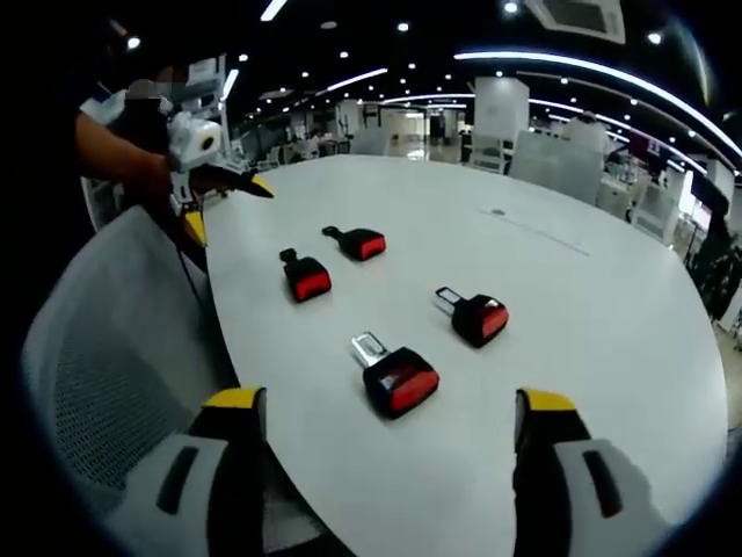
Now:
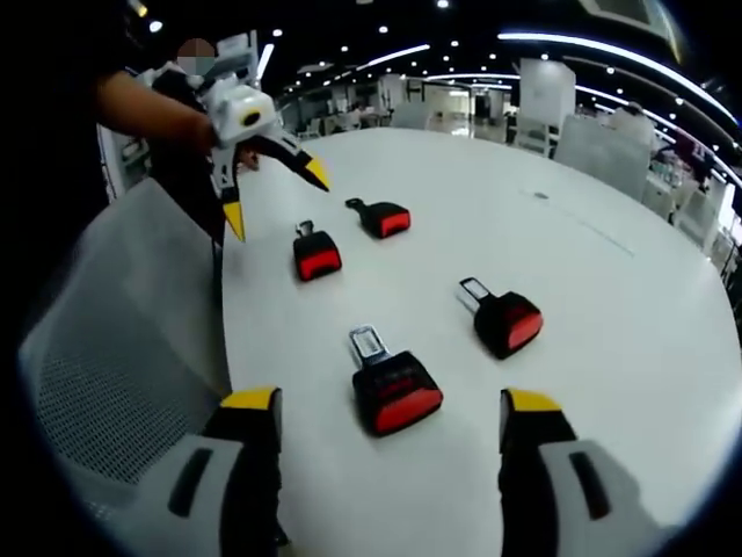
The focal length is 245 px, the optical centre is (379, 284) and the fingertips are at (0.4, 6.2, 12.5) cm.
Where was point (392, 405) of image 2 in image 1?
[400, 391]
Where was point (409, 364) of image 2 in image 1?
[409, 357]
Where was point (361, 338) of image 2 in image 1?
[362, 341]
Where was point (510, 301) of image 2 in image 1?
[480, 301]
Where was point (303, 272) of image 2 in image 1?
[298, 294]
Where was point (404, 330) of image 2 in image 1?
[393, 333]
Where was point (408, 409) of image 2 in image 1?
[413, 392]
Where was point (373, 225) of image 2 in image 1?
[353, 250]
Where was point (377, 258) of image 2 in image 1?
[360, 278]
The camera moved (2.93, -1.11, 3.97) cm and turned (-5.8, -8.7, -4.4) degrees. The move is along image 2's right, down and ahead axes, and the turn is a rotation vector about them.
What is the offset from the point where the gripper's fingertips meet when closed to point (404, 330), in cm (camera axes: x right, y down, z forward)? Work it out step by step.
Match in image 1: (393, 333)
Lens distortion: small
With the camera's turn undone = (393, 333) rotated by (5.8, 8.7, 4.4) degrees = (428, 311)
Shift in x = 428 - 404 = 24 px
Pixels from centre = 428 - 379 = 49 px
Depth = (focal length * move right - pixels from centre * move ahead) / shift = (245 * 2.93 - 49 * 3.97) / 24 = (717.85 - 194.53) / 24 = 523.32 / 24 = 21.8 cm
Right of the camera = (x - centre x) * depth / focal length = (404 - 379) * 21.8 / 245 = 2.2 cm
Down from the camera = (y - centre y) * depth / focal length = (330 - 284) * 21.8 / 245 = 4.1 cm
From the fingertips = (right, down, depth) - fingertips = (2.2, 4.1, 21.8) - (0.4, 6.2, 12.5) = (1.8, -2.1, 9.3) cm
Would the fingertips close on that exact spot? no
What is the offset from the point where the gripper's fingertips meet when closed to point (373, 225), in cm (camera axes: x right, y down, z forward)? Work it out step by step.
Match in image 1: (353, 250)
Lens distortion: small
With the camera's turn undone = (353, 250) rotated by (5.8, 8.7, 4.4) degrees = (394, 224)
Shift in x = 394 - 373 = 21 px
Pixels from centre = 394 - 379 = 15 px
Depth = (focal length * move right - pixels from centre * move ahead) / shift = (245 * 2.93 - 15 * 3.97) / 21 = (717.85 - 59.55) / 21 = 658.3 / 21 = 31.3 cm
Right of the camera ~ -0.7 cm
Down from the camera ~ -7.7 cm
From the fingertips = (right, down, depth) - fingertips = (-0.7, -7.7, 31.3) - (0.4, 6.2, 12.5) = (-1.1, -13.9, 18.8) cm
Would the fingertips close on that exact spot? no
